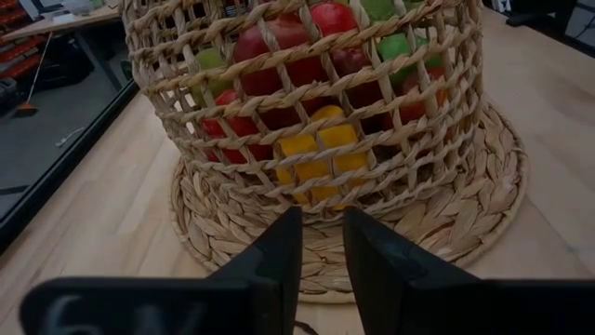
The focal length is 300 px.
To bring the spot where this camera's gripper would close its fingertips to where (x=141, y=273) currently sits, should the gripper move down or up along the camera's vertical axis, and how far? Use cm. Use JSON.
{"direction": "down", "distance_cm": 7.4}

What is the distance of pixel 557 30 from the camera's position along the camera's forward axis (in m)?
0.458

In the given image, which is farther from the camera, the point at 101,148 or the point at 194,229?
the point at 101,148

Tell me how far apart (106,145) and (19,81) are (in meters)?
3.973

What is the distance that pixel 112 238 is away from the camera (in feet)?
1.008

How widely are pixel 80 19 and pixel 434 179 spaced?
264.2cm

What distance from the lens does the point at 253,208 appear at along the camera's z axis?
264 millimetres

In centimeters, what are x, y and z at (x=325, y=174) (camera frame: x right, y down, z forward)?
(1.8, 0.4, 20.6)

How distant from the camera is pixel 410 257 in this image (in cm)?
6.7

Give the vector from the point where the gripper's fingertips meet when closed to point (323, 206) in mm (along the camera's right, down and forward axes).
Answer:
(6, 7, 104)

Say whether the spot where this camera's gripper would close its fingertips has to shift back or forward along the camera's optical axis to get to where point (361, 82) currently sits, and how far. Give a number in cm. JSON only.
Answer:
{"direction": "forward", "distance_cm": 5.3}

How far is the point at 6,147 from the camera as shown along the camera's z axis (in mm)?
2568

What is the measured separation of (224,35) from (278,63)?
1.34 inches

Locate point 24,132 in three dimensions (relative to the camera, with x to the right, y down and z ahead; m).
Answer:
(-2.518, -0.331, 2.724)

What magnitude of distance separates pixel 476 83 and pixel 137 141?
0.442 meters

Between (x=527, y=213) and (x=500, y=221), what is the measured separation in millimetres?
29

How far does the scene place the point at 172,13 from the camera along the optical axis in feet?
0.563

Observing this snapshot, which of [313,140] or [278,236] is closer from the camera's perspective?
[278,236]

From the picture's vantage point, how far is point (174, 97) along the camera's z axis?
20.7 centimetres

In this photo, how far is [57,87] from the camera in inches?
133.05

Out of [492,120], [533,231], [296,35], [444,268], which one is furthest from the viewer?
[492,120]

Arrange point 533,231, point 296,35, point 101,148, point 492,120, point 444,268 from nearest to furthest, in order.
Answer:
point 444,268, point 296,35, point 533,231, point 492,120, point 101,148

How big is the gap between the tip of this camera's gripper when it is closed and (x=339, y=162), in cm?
9.1

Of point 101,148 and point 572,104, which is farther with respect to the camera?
point 101,148

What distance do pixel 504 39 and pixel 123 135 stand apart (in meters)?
0.625

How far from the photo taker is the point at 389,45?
0.168 m

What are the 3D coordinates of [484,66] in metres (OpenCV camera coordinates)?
(0.262, -0.145, 0.422)
